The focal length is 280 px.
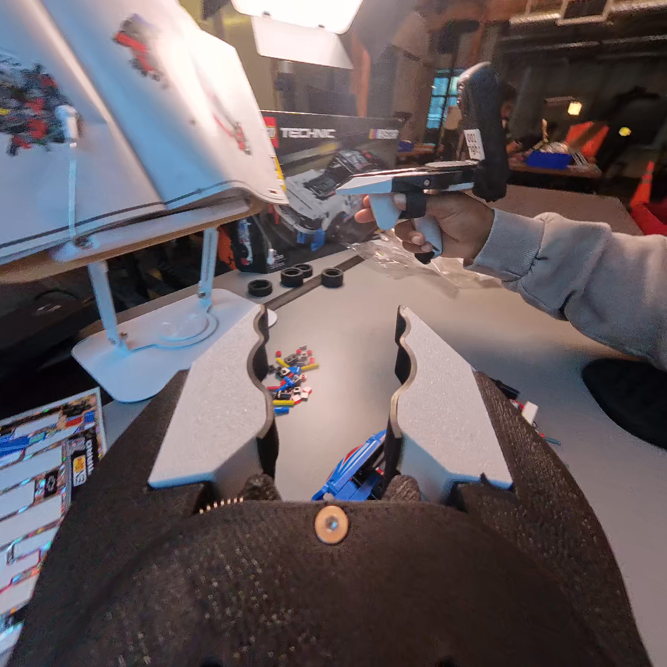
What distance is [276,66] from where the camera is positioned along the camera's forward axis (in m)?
0.49

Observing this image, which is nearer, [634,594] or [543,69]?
[634,594]

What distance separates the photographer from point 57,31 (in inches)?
8.31

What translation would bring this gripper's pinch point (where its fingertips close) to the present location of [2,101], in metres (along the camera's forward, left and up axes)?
(0.028, 0.214, 0.135)

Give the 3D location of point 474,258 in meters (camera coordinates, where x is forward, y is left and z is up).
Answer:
(0.357, -0.179, 0.096)

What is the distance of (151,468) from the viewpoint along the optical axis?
63 mm

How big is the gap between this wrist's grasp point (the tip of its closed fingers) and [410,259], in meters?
0.49

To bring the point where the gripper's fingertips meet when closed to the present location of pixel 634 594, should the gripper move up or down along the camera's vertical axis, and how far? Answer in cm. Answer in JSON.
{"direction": "down", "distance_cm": 18.7}

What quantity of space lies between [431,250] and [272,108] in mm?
421

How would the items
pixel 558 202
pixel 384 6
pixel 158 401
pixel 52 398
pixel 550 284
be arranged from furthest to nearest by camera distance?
pixel 558 202, pixel 384 6, pixel 550 284, pixel 52 398, pixel 158 401

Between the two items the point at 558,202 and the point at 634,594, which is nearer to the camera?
the point at 634,594

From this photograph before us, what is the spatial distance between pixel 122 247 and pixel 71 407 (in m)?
0.18

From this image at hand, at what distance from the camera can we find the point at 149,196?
0.810ft

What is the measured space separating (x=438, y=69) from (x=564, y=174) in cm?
414.1

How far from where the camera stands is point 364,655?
37 millimetres

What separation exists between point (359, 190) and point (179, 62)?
22.8 cm

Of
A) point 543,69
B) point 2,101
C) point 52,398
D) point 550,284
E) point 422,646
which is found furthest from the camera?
point 543,69

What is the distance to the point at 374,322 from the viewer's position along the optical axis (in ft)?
1.44

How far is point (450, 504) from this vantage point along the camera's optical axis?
0.211 feet

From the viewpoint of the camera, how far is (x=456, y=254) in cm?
36.7

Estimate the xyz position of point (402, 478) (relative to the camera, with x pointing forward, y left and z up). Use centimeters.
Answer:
(6.1, -1.5, -3.2)

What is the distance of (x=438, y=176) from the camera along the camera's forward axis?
0.29 meters

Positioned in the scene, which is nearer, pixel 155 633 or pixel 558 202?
pixel 155 633

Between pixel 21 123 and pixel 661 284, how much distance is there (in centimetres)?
56.8

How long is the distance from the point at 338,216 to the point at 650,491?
60.9 cm

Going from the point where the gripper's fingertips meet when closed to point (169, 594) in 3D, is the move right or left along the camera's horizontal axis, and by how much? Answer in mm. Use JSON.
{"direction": "left", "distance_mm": 25}

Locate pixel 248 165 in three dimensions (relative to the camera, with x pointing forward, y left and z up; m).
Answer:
(0.364, 0.111, 0.219)
